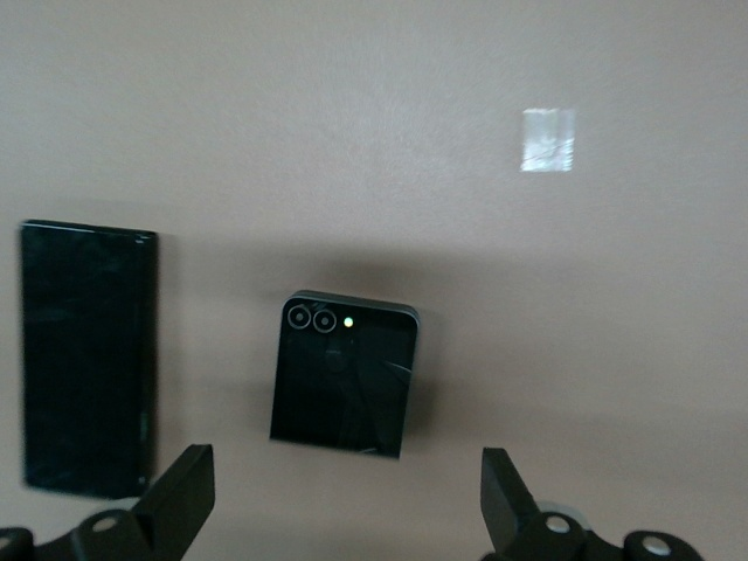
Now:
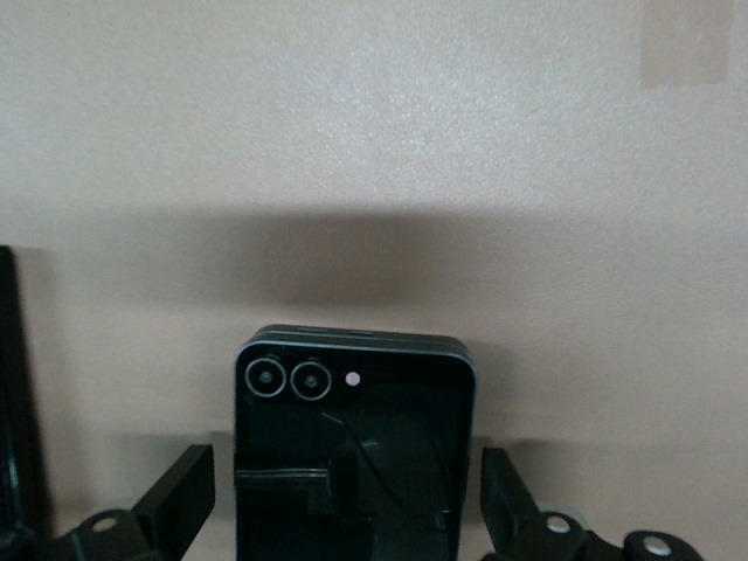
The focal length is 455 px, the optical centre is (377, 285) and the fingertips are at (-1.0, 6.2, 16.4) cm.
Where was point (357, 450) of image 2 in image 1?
[347, 363]
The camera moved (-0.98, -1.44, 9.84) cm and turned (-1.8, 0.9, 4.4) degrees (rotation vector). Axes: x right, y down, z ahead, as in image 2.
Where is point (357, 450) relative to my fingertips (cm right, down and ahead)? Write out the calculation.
Same point in image 1: (347, 363)
Lens distortion: small
Without the rotation = (347, 363) rotated by (1.8, -0.9, -4.4) degrees = (345, 351)
Parallax in y = 351 − 450 = -99 px
Pixels from centre = 351 − 285 = 66 px
Depth = (focal length × move down − pixels from centre × move ahead) ÷ parallax = (455 × (-1.44) − 66 × 9.84) ÷ (-99) = (-655.2 − 649.44) ÷ (-99) = -1304.64 ÷ (-99) = 13.2 cm
Right of the camera = (x − centre x) × depth ÷ focal length = (357 − 377) × 13.2 ÷ 455 = -0.6 cm
Down from the camera = (y − centre y) × depth ÷ focal length = (450 − 285) × 13.2 ÷ 455 = 4.8 cm
Offset = (right, down, depth) − fingertips = (-0.6, 4.8, 13.2) − (-1.0, 6.2, 16.4) = (0.4, -1.4, -3.2) cm
Would closing now pinch that exact spot? maybe
